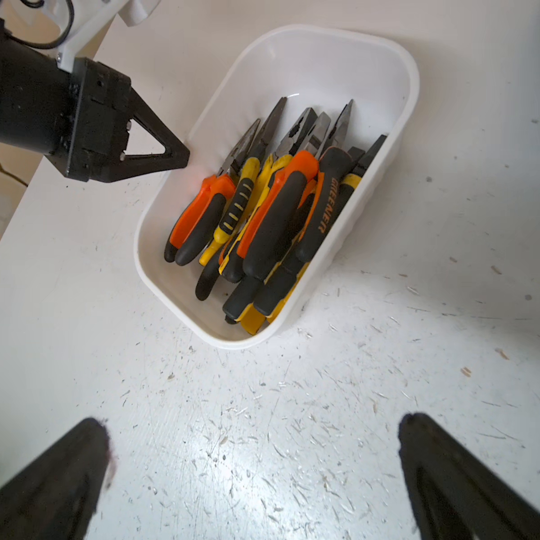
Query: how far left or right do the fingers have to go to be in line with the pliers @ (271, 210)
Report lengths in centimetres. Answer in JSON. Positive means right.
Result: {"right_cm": 1.6}
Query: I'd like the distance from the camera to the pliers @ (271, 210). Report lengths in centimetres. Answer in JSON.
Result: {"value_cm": 22.0}
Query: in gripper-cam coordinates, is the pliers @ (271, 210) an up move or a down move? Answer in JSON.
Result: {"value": "up"}
